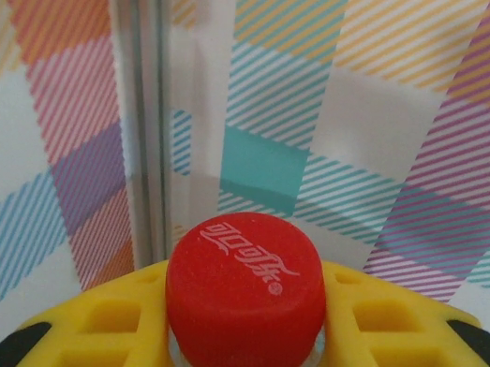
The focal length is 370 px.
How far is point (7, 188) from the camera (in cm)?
26.1
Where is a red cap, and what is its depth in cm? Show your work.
Pixel: (246, 291)
Edge pixels: (166, 289), (323, 289)
Span in pixels = 323 - 166 = 157 px
Physical span ≈ 3.1 cm
Distance = focal length · physical span / span in pixels = 370 · 3.1 / 157 = 7.3 cm
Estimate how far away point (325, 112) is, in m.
0.319
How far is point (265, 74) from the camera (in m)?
0.323
